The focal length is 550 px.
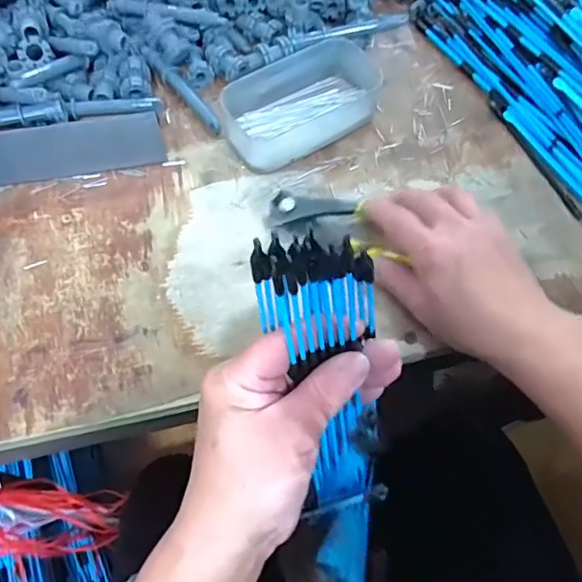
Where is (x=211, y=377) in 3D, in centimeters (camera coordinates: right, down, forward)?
(-3.7, 4.0, 25.4)

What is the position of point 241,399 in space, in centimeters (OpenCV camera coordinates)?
(-2.2, 4.9, 24.6)

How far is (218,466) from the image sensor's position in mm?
235

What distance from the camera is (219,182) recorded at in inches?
15.83

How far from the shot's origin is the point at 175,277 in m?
0.369

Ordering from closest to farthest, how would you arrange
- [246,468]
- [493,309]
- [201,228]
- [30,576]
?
1. [246,468]
2. [493,309]
3. [201,228]
4. [30,576]

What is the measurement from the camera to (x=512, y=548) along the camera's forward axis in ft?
1.378

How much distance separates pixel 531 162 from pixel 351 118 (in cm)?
14.2

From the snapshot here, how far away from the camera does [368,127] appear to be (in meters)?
0.430

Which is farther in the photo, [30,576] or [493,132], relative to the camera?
[30,576]

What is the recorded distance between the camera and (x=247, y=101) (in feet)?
1.404

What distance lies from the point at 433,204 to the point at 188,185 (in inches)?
6.93

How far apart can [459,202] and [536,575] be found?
287 mm

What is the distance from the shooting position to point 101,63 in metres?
0.431

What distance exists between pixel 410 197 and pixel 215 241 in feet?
0.444

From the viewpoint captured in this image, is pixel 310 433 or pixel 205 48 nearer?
pixel 310 433

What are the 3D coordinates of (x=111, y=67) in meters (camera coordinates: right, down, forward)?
(-0.141, -0.176, 0.430)

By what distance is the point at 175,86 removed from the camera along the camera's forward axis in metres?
0.435

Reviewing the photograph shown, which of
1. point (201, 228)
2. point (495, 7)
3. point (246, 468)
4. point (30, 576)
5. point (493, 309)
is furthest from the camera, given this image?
point (30, 576)

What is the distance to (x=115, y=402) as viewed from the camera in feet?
1.082

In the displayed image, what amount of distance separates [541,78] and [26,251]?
0.397 meters

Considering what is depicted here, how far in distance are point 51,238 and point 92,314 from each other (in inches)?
2.72
